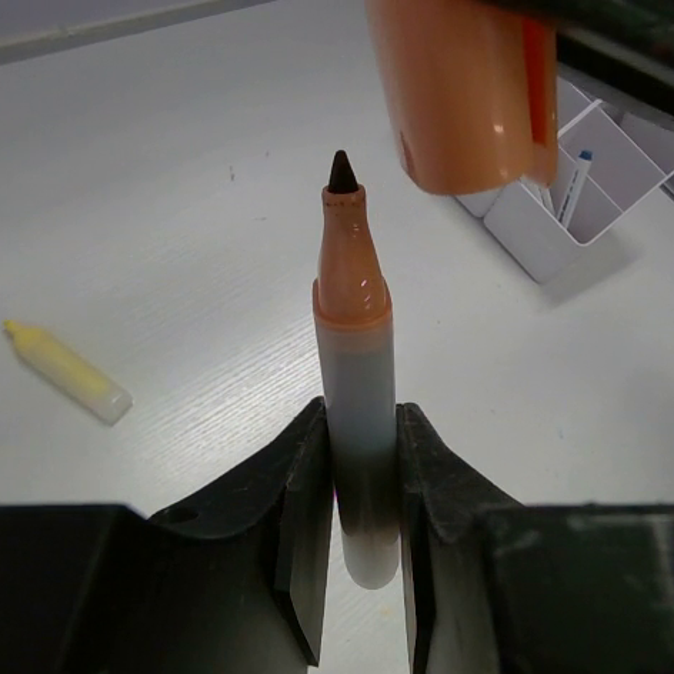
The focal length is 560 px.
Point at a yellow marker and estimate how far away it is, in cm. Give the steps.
Position in the image: (36, 346)
Edges: (4, 322), (123, 413)
Size in pixels = sqrt((123 - 4)^2 + (413 - 322)^2) = 150 px
True size: about 10.3 cm
Depth = focal length * true size / size in pixels = 560 * 10.3 / 150 = 38.5 cm
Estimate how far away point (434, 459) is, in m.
0.10
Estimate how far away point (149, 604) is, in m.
0.04
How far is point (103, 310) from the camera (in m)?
0.41
